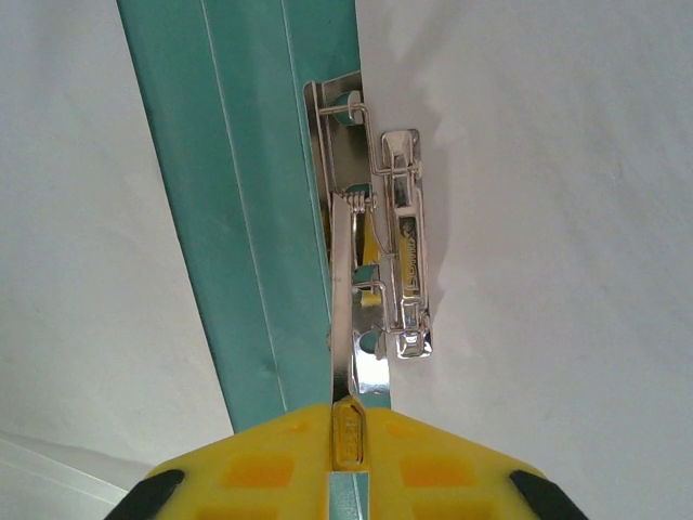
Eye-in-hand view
**Say whether pixel column 450, row 24 sits closer to the lens than pixel column 208, row 312 does. Answer yes or no.**
Yes.

**Tell me how far it is between pixel column 512, row 413 and pixel column 450, row 24.**
Roughly 12.1 centimeters.

**At what distance from the camera does pixel column 494, row 192 appear?**
Roughly 12.0 centimeters.

**Is pixel column 512, row 413 in excess of 10 centimeters from the lens? Answer yes or no.**
Yes.

